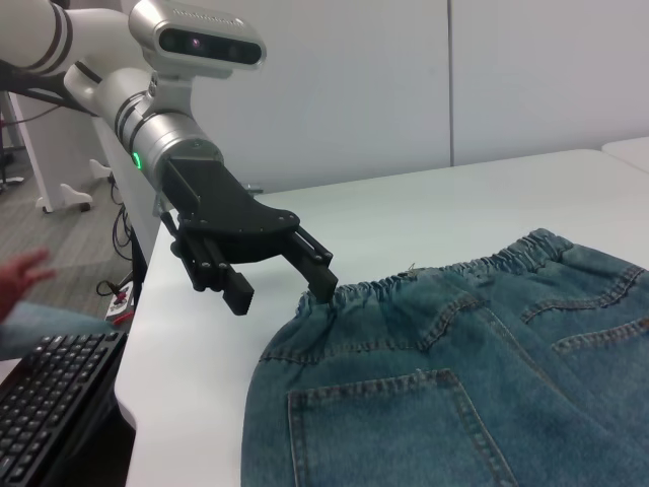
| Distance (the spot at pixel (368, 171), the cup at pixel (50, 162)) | cup not found |
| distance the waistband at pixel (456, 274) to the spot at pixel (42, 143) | 2.83 meters |
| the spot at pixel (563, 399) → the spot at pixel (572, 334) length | 0.07 meters |
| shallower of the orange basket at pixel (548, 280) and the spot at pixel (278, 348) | not visible |
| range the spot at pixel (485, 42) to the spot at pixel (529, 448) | 0.56 meters |
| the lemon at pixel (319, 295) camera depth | lemon not visible |
